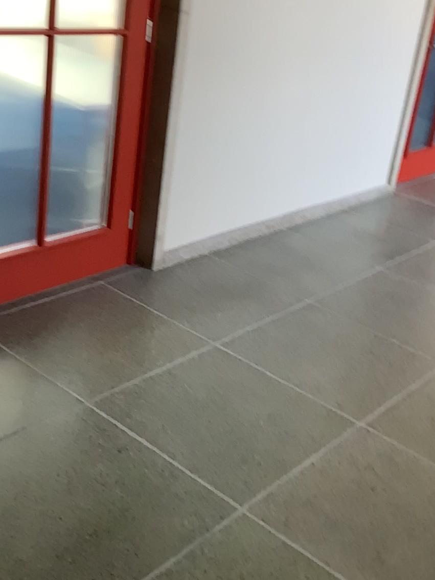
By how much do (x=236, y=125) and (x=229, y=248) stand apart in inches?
25.4

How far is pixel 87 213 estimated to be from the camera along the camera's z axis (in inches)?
139

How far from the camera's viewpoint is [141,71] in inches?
136

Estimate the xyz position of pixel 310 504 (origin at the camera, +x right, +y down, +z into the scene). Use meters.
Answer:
(0.28, 0.64, 2.48)

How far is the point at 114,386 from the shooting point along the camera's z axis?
2.93 m

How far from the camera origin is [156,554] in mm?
2221

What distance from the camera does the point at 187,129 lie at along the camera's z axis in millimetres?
3764

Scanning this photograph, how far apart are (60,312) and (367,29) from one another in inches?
99.9

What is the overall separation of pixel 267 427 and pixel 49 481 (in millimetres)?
777

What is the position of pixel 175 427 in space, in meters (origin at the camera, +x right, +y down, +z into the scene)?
(-0.14, 0.45, 2.74)

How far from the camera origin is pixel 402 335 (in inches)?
141

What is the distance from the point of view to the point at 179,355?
318 centimetres

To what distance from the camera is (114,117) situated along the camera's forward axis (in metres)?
3.48

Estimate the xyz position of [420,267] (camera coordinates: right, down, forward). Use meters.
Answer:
(1.08, -0.12, 4.33)

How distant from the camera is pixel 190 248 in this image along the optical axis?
161 inches

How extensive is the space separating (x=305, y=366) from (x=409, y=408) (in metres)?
0.42

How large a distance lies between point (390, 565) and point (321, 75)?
114 inches
